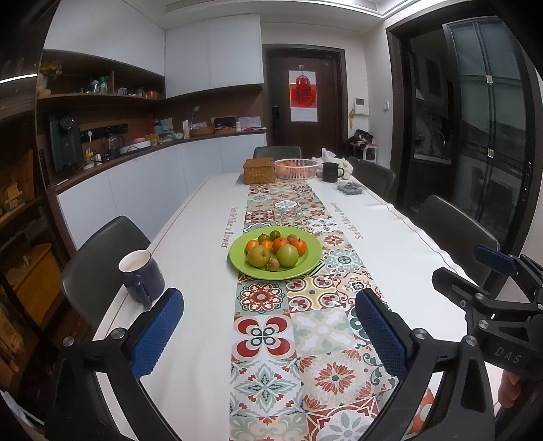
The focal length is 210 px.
I need to know if the surface at x=154, y=353 is closer than 0.38 ft to the camera. Yes or no?
Answer: Yes.
distance from camera to the surface at x=403, y=115 in feet? Digits only.
Answer: 4.9
Please verify whether the lens is less than 3 ft from the surface at x=194, y=264. Yes or no?
Answer: Yes.
